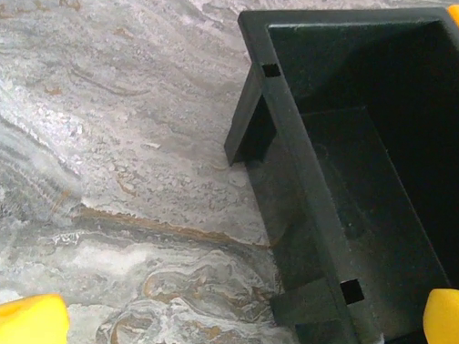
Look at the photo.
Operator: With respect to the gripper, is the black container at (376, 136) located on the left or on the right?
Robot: right
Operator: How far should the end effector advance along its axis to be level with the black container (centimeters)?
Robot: around 16.4 centimeters
